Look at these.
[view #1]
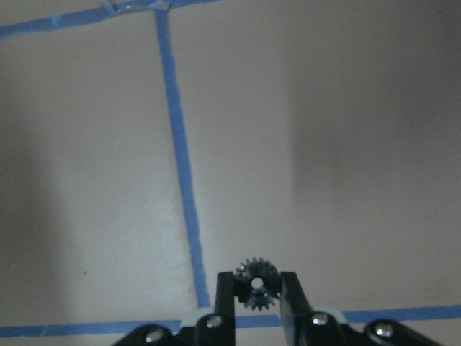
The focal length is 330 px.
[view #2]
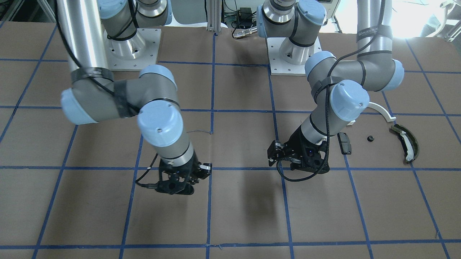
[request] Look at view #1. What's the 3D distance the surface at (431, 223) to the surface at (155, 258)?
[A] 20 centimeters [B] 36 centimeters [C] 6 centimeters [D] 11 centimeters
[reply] A
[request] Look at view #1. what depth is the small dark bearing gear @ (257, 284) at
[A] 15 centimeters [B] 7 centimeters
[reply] A
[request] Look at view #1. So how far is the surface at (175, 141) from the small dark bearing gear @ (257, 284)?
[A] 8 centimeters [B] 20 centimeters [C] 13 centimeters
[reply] C
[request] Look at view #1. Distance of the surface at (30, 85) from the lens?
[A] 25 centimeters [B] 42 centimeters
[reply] A
